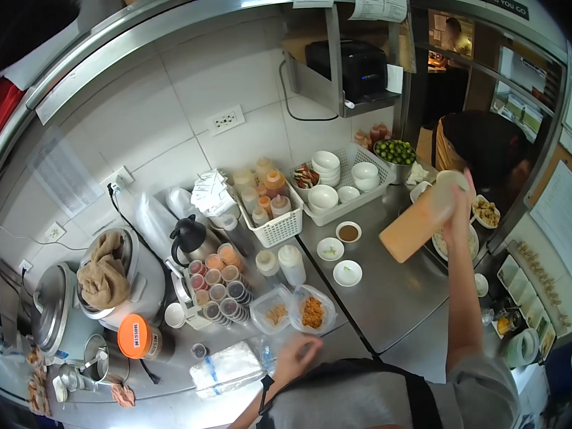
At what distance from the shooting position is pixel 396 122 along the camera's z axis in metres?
0.819

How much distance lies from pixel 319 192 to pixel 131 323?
780mm

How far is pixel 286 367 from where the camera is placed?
37.0 centimetres

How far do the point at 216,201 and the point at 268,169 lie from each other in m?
0.205

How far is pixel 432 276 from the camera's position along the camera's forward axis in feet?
2.102

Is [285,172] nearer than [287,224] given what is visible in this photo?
No

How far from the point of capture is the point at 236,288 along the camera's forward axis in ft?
1.868

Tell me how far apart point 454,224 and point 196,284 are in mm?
683

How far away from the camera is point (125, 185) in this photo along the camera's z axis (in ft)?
1.943

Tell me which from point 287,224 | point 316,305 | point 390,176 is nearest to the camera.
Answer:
point 316,305

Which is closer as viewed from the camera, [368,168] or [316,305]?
[316,305]

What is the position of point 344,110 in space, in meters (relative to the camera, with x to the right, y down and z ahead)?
(0.136, -0.243, 0.460)

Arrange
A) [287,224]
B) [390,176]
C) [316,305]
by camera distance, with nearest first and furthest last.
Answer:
[316,305]
[287,224]
[390,176]

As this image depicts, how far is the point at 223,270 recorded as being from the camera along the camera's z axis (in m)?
0.609

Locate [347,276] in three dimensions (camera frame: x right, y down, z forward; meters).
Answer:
(0.189, 0.189, 0.635)

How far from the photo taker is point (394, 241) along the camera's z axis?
0.364m

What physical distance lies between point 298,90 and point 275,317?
69.8cm

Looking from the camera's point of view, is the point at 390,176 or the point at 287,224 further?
the point at 390,176

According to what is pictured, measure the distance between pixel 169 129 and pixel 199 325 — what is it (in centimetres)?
62.5

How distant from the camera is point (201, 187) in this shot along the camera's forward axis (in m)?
0.683

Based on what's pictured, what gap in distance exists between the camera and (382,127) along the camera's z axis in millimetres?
920

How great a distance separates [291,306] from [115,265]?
1.746 ft

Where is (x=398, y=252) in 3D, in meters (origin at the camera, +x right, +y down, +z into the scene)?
(0.205, 0.068, 0.359)
